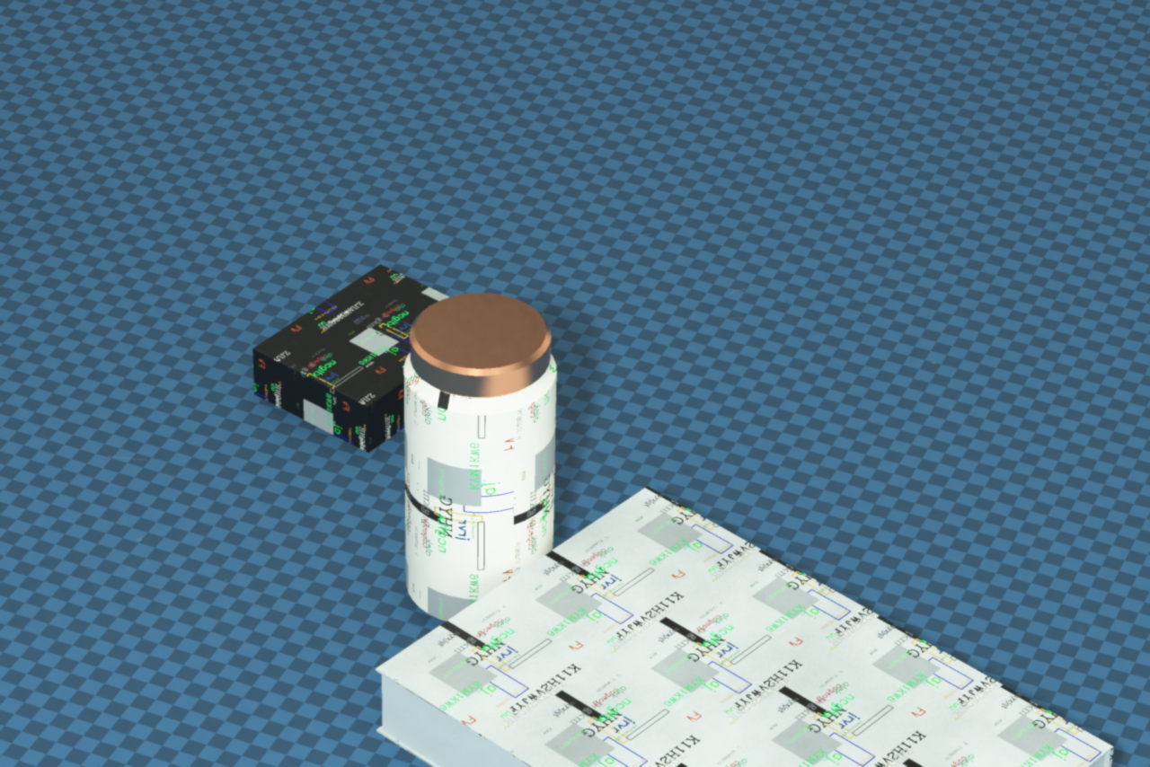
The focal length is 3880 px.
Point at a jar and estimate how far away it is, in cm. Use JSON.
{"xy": [477, 448], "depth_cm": 160.8}
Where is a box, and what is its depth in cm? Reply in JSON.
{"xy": [347, 358], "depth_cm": 178.3}
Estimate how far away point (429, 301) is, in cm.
182.2
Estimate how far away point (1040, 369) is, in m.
1.834
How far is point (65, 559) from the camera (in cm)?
170.6
